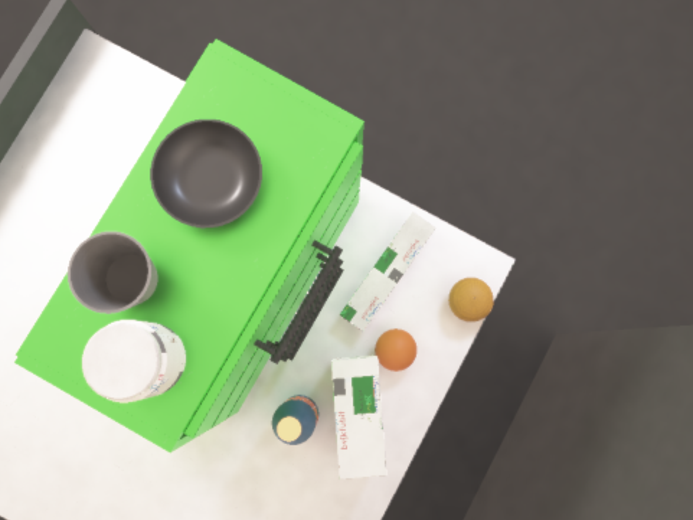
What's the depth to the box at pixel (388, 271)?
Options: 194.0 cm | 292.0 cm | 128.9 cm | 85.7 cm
128.9 cm

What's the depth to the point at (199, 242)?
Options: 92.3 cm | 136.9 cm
92.3 cm

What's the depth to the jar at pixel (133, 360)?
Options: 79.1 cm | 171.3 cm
79.1 cm

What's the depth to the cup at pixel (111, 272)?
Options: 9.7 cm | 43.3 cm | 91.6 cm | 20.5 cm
91.6 cm

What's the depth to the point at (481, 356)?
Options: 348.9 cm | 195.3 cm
195.3 cm

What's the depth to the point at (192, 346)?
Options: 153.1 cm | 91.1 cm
91.1 cm

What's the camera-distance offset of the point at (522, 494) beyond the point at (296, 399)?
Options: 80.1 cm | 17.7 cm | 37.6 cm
37.6 cm

